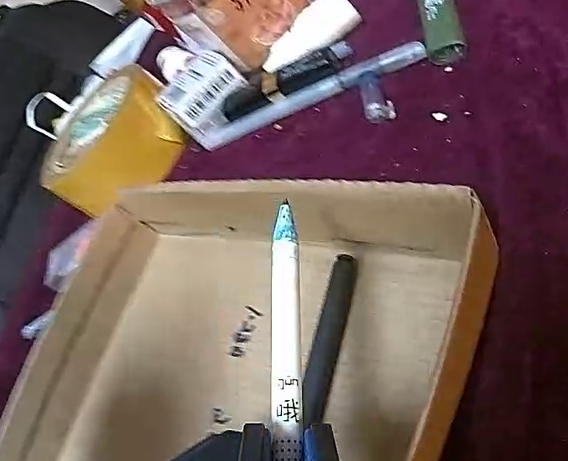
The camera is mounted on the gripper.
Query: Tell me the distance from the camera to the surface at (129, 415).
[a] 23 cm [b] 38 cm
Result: a
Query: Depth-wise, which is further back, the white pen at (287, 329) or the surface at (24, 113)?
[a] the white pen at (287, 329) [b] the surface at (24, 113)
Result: b
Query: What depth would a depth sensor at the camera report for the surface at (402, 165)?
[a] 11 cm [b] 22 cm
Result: b
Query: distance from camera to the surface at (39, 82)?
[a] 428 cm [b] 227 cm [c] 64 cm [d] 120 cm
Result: d
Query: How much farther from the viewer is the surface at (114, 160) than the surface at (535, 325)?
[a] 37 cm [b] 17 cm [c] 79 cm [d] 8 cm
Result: b
